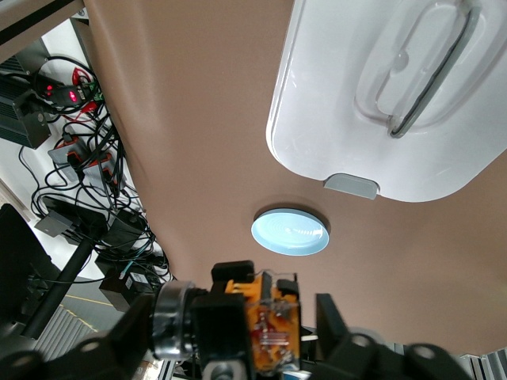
**Tell me the along-axis distance from the gripper's tips to the box lid.**
14.7 cm

**What lateral and vertical jog brings the TCP onto the line toward the grey clip?**
12.9 cm to the right / 4.2 cm up

**what's the in-plane offset to the box lid from the tool tip's line**
9.5 cm to the right / 12.8 cm up

**How far does the arm still need to advance before the fingertips are even with the grey clip?**
21.4 cm

